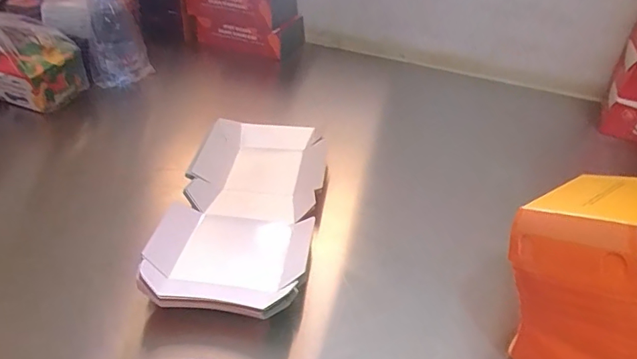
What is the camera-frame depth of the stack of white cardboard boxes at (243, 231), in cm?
57.9
